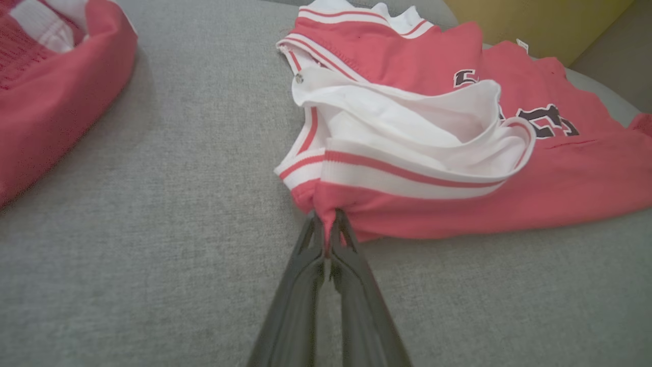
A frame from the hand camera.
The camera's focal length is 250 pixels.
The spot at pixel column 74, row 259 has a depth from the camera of 0.09 meters.
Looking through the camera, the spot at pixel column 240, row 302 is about 0.10 meters away.
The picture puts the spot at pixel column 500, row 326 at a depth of 0.12 meters.
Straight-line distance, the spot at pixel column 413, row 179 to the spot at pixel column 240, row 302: 0.09 meters.
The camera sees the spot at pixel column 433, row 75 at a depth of 0.22 meters.
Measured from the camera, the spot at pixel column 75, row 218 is 0.10 meters away.
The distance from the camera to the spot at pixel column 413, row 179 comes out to 0.10 meters.
